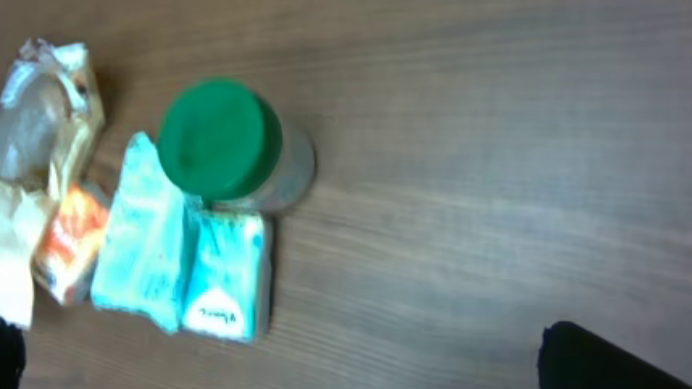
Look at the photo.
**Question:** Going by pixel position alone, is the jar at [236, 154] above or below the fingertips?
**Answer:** In the picture, the jar at [236, 154] is above the fingertips.

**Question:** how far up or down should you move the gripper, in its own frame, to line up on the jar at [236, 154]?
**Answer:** Move 4.2 cm down.

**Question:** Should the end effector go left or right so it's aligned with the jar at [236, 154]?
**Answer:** Left, no doubt.

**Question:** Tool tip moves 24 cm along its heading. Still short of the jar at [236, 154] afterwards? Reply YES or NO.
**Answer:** NO

